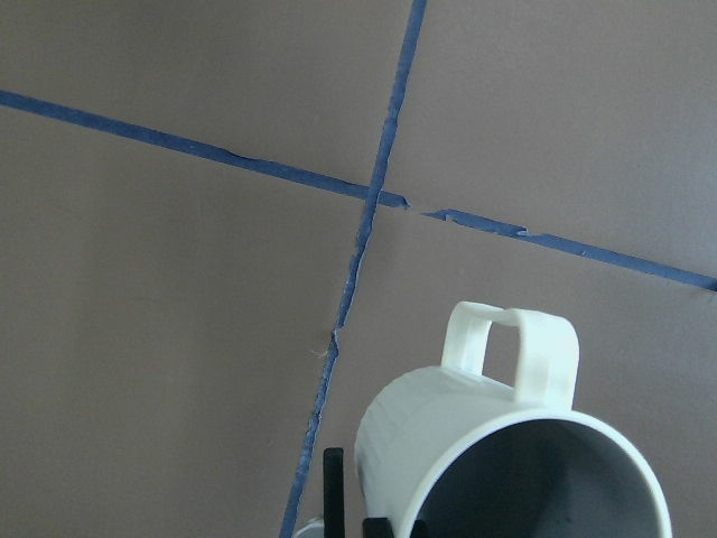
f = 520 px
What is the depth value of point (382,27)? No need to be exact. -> About 37 cm.
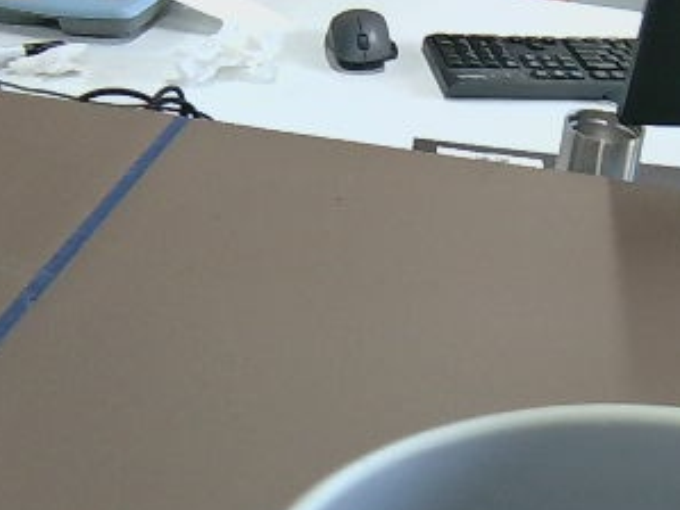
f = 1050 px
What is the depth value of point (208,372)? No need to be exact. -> About 50 cm.
